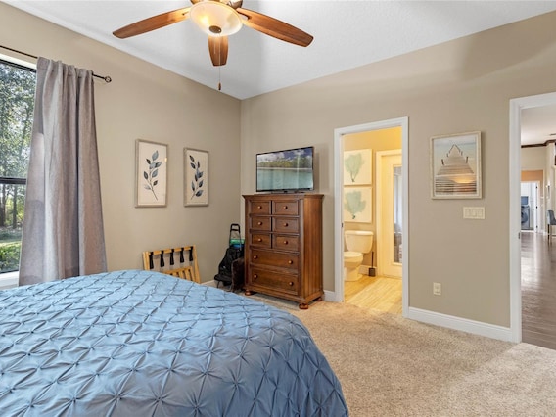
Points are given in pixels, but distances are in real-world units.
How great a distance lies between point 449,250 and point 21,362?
10.6 ft

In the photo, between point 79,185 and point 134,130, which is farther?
point 134,130

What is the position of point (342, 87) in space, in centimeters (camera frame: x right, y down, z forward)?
(78, -147, 364)

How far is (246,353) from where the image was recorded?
1.05 metres

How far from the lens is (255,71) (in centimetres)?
363

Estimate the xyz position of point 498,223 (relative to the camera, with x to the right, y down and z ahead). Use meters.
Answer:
(2.01, 0.14, 2.73)

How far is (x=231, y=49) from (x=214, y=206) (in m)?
2.00

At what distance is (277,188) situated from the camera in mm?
3957

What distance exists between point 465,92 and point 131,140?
3421 mm

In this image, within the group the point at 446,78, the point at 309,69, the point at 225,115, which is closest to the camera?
the point at 446,78

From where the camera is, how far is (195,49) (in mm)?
3138

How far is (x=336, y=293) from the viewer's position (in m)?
3.71

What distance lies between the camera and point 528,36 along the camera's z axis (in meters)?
2.58

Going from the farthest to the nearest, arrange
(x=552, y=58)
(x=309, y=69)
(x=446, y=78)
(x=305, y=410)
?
(x=309, y=69)
(x=446, y=78)
(x=552, y=58)
(x=305, y=410)

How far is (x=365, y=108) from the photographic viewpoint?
3.48 metres

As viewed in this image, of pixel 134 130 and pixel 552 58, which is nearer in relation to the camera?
pixel 552 58

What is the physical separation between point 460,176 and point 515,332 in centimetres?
145

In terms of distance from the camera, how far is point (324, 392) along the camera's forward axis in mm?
1266

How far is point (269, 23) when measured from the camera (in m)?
1.90

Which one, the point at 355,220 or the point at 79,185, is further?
the point at 355,220

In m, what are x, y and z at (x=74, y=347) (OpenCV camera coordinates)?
(-0.71, 0.49, 1.04)

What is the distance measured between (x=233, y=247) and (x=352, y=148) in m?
2.66

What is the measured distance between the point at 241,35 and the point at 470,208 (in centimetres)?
275
